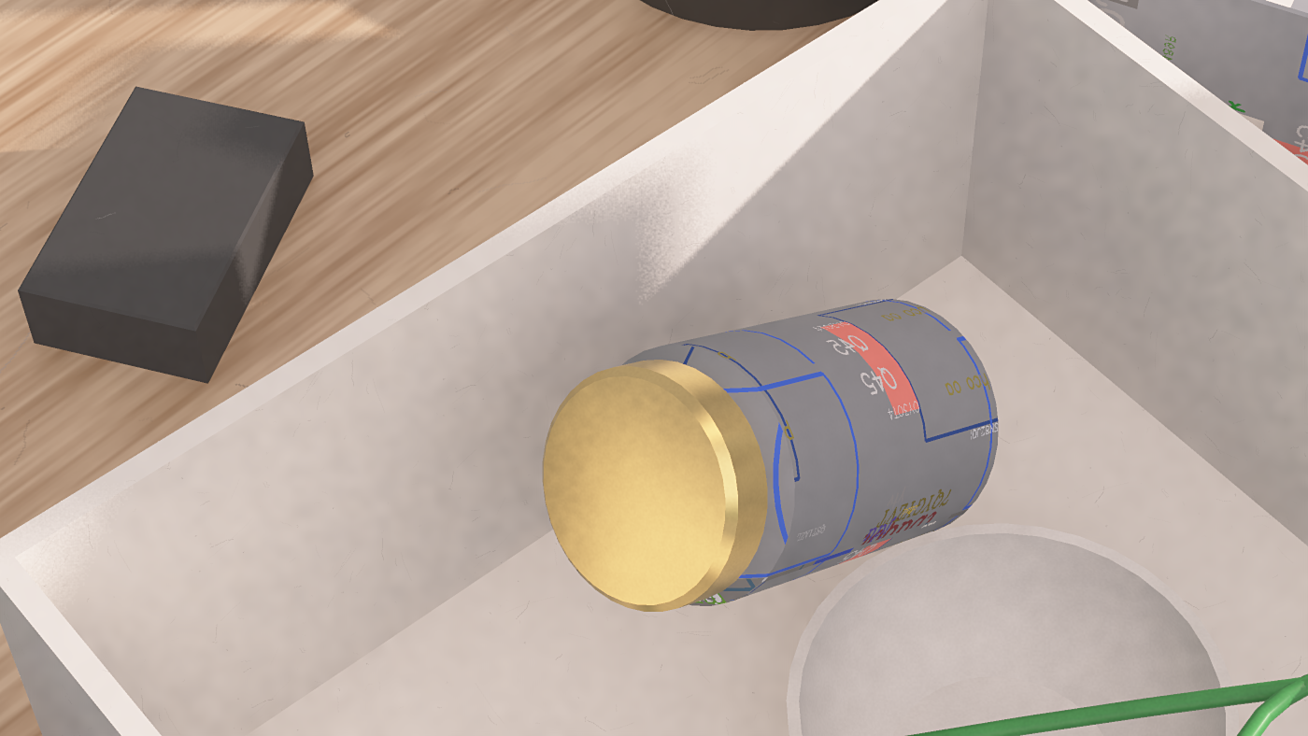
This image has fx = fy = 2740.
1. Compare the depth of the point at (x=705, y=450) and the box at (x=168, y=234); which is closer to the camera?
the point at (x=705, y=450)
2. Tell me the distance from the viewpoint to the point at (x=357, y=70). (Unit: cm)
~84.2 cm
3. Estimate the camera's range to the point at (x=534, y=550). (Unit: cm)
~72.5 cm
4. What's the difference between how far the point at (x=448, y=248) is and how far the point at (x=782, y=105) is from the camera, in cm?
~12.2 cm
